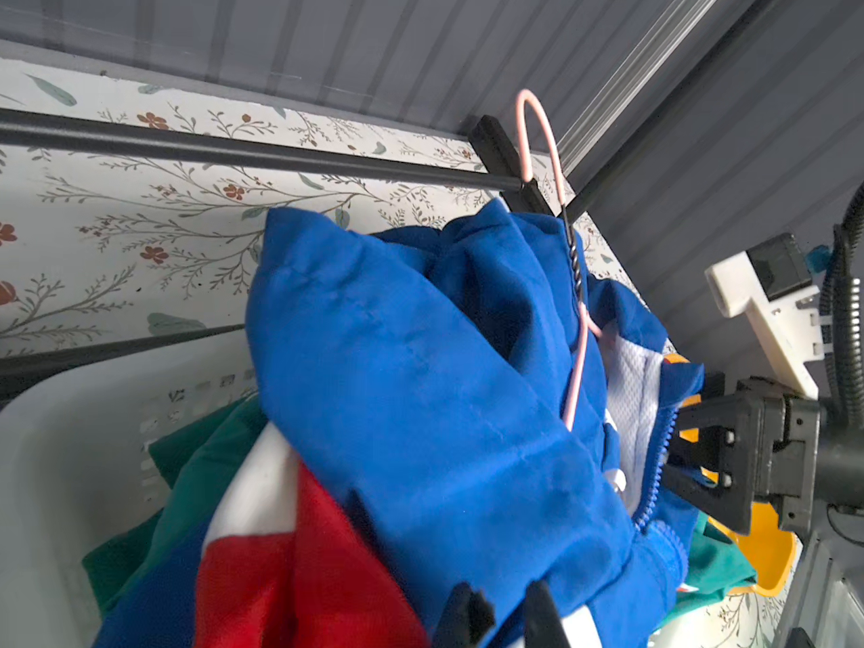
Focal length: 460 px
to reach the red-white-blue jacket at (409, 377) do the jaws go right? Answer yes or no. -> no
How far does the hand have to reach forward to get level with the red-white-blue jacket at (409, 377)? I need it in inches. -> Approximately 1.9 in.
